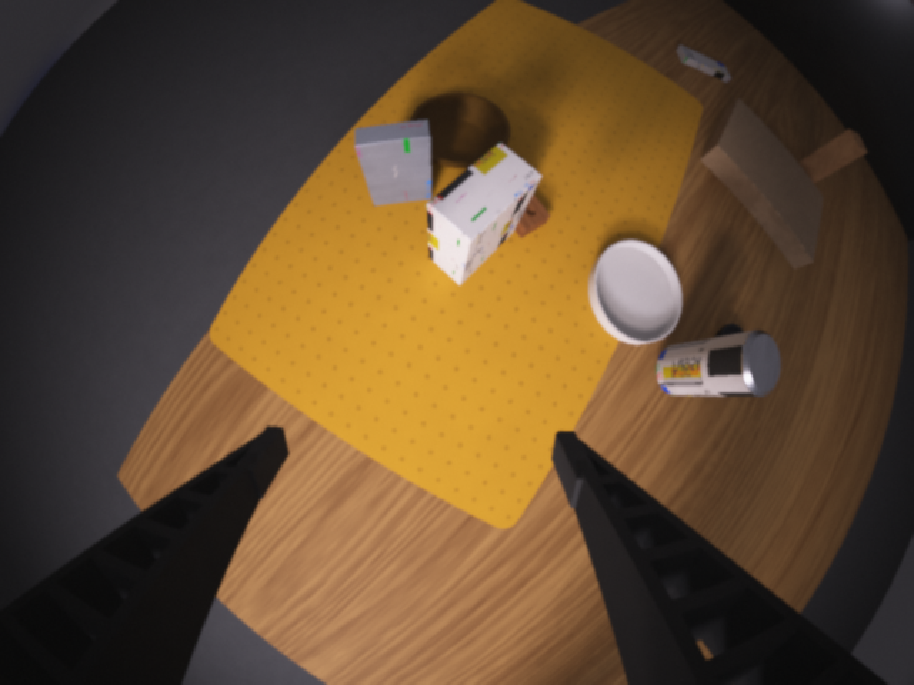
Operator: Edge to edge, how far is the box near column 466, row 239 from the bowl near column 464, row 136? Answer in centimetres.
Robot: 3.3 centimetres
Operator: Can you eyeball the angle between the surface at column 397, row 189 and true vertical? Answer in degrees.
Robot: 0°
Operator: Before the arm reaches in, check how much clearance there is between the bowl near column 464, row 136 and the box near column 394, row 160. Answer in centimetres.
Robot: 1.0 centimetres
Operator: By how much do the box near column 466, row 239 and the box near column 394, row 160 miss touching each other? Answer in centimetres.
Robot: 4.3 centimetres
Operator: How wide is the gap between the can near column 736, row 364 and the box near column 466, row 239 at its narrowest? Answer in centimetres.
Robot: 19.9 centimetres
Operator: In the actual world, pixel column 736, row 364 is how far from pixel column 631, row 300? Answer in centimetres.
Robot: 14.4 centimetres
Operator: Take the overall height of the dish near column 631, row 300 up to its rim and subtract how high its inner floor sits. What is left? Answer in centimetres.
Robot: 1.5 centimetres
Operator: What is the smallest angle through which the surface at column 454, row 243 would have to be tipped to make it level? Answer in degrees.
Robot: 90°
